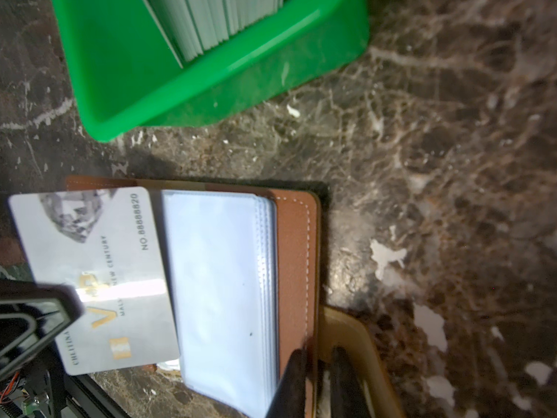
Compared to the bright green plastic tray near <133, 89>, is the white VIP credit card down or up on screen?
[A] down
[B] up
A
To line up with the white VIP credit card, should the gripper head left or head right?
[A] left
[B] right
A
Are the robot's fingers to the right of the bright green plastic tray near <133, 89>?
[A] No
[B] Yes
B
